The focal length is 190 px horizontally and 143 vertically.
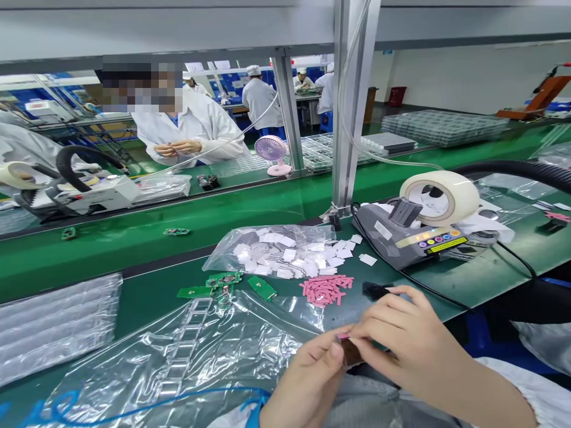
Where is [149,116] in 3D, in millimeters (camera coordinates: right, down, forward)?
(-623, -604, 975)

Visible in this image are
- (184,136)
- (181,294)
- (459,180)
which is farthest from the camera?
(184,136)

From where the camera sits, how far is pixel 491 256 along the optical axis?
1.219 ft

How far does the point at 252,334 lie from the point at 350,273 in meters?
0.231

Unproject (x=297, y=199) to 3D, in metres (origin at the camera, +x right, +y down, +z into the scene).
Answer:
(0.061, -0.094, 0.891)

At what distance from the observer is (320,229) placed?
0.483 m

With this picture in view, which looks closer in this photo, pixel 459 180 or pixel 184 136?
pixel 459 180

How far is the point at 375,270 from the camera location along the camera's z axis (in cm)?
38.8

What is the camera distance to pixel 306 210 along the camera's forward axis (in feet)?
3.273

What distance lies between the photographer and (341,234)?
1.607 feet

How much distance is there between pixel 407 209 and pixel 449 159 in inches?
41.60

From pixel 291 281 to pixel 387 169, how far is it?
2.425 ft

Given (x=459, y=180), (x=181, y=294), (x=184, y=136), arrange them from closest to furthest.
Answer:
1. (x=459, y=180)
2. (x=181, y=294)
3. (x=184, y=136)

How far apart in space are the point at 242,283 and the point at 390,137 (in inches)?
42.87

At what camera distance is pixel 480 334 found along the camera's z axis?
2.166 ft

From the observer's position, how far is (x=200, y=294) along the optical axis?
416 millimetres

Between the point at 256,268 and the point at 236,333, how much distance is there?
15.1cm

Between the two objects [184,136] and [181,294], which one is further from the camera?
[184,136]

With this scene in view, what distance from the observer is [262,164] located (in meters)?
0.934

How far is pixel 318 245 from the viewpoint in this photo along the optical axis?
444 millimetres

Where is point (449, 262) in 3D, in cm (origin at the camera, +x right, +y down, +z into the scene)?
(37.3, 14.6, 37.9)

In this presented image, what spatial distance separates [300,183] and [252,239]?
17.97 inches
